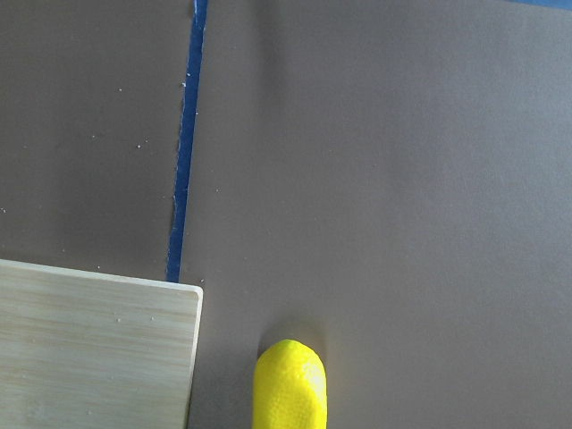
The depth of the surface at [96, 337] is 301 mm.
The estimated depth of the surface at [164, 219] from the camera is 310 mm.
By my estimate, the surface at [458, 367] is 321 mm from the camera.
The z-distance from the camera to the surface at [136, 251] is 311 mm.
The distance between the camera and the surface at [222, 52] comes out to 305 mm.
